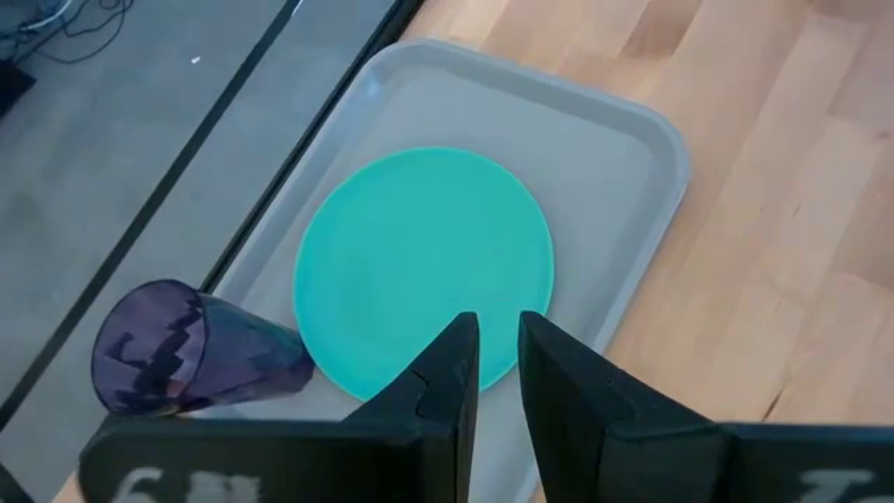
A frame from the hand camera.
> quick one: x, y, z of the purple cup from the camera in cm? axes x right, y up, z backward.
(-15.6, -7.7, -31.5)
